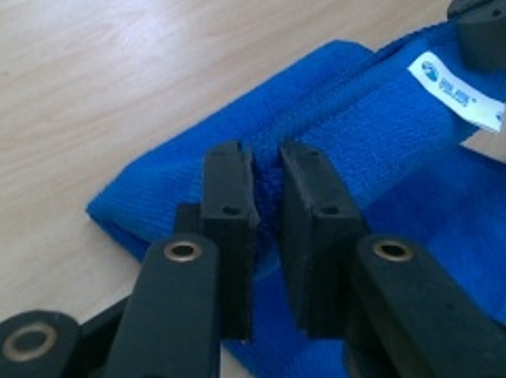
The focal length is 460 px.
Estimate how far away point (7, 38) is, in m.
0.29
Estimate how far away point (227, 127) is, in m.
0.22
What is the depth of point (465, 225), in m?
0.20
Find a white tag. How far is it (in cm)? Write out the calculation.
Pixel: (475, 106)
Endpoints: (415, 62), (500, 123)
Apparent size = sqrt((500 - 415)**2 + (123 - 62)**2) = 105 px
Physical size ~ 3.5 cm
Depth = focal length * physical size / apparent size = 460 * 3.5 / 105 = 15.3 cm
